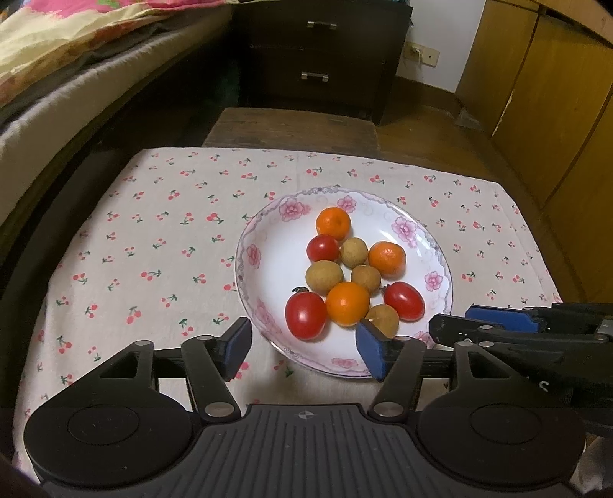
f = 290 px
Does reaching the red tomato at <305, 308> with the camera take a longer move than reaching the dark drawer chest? no
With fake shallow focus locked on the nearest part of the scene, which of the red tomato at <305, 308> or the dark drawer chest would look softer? the dark drawer chest
